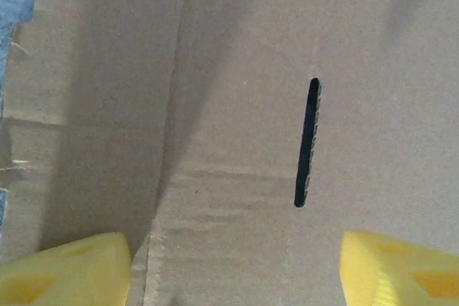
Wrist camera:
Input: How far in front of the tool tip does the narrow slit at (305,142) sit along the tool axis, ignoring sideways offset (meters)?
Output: Around 0.032 meters to go.
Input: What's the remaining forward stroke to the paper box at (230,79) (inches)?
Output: The paper box at (230,79): 1.2 inches.
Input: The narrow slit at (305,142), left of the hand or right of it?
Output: Right.
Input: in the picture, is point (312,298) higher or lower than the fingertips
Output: Point (312,298) is lower in the picture.
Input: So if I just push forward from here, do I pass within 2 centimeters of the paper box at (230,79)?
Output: no
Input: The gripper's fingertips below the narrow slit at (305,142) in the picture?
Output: Yes.
